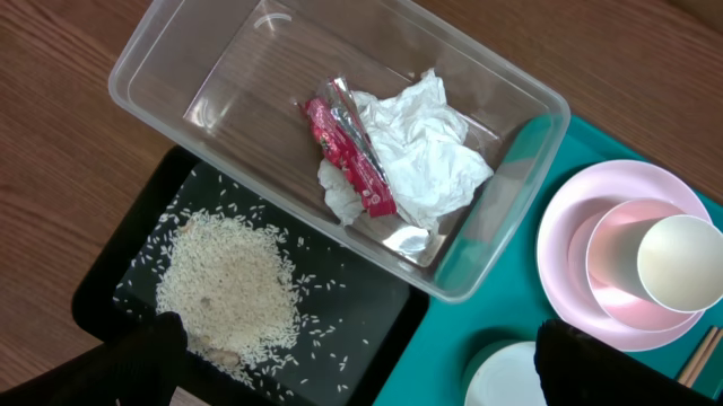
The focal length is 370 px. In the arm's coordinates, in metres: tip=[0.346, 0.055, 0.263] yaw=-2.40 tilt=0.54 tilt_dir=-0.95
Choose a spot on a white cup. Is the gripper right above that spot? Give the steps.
White cup: at (656, 255)
Where the gripper would land: (341, 259)
Gap right in the image: about 0.245 m
Gap up in the image: about 0.011 m
Image right, in the arm's axes = (cos(yaw), sin(yaw)) = (cos(-2.40), sin(-2.40)) = (-0.737, -0.675)
Image up, in the arm's axes = (-sin(yaw), cos(yaw)) = (0.675, -0.737)
Move = gap right * image right + gap up * image up = 0.245 * (-0.737, -0.675) + 0.011 * (0.675, -0.737) = (-0.173, -0.173) m
Target = tip + move = (0.346, 0.055) + (-0.173, -0.173) = (0.173, -0.118) m
Distance to move = sqrt((-0.173)^2 + (-0.173)^2) = 0.245 m
Lined up (within 0.02 m)? 0.245 >= 0.02, so no
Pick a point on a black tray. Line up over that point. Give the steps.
Black tray: at (380, 306)
Where the gripper would land: (341, 259)
Gap right in the image: about 0.040 m
Gap up in the image: about -0.046 m
Image right, in the arm's axes = (cos(yaw), sin(yaw)) = (cos(-2.40), sin(-2.40)) = (-0.737, -0.675)
Image up, in the arm's axes = (-sin(yaw), cos(yaw)) = (0.675, -0.737)
Move = gap right * image right + gap up * image up = 0.040 * (-0.737, -0.675) + (-0.046) * (0.675, -0.737) = (-0.061, 0.007) m
Target = tip + move = (0.346, 0.055) + (-0.061, 0.007) = (0.285, 0.062) m
Distance to move = sqrt((-0.061)^2 + 0.007^2) = 0.061 m
Lined up to begin with (within 0.02 m)? 0.061 >= 0.02, so no
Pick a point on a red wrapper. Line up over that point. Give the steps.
Red wrapper: at (330, 108)
Where the gripper would land: (341, 259)
Gap right in the image: about -0.012 m
Gap up in the image: about 0.135 m
Image right, in the arm's axes = (cos(yaw), sin(yaw)) = (cos(-2.40), sin(-2.40)) = (-0.737, -0.675)
Image up, in the arm's axes = (-sin(yaw), cos(yaw)) = (0.675, -0.737)
Move = gap right * image right + gap up * image up = -0.012 * (-0.737, -0.675) + 0.135 * (0.675, -0.737) = (0.100, -0.091) m
Target = tip + move = (0.346, 0.055) + (0.100, -0.091) = (0.446, -0.036) m
Distance to move = sqrt(0.100^2 + (-0.091)^2) = 0.135 m
Lined up to begin with (within 0.02 m)? 0.135 >= 0.02, so no
